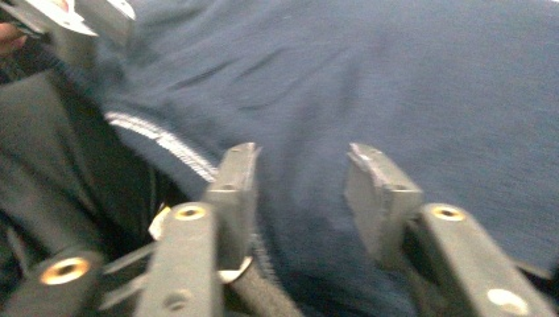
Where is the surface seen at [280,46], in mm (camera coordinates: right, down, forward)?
(1, -84, 217)

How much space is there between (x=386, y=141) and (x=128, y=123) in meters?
0.165

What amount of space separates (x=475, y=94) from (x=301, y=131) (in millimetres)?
121

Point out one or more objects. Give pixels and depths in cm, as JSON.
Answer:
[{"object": "dark cloth", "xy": [396, 85], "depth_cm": 18.9}]

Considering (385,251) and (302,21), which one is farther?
(302,21)

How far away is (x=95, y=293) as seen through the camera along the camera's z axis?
53 millimetres

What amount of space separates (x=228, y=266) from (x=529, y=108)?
0.689 ft

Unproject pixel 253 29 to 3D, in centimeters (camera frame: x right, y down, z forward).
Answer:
(-2.1, -10.5, 23.3)

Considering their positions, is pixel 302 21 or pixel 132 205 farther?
pixel 132 205

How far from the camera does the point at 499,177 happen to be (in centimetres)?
15.9

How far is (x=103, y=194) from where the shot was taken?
0.994 ft

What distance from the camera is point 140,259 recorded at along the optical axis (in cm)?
6.4

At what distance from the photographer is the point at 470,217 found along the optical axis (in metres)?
0.068

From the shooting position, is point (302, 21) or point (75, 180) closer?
point (302, 21)

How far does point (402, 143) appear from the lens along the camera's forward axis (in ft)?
0.554

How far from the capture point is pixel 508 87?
18.9 cm

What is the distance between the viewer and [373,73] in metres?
0.196

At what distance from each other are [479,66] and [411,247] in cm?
18.9
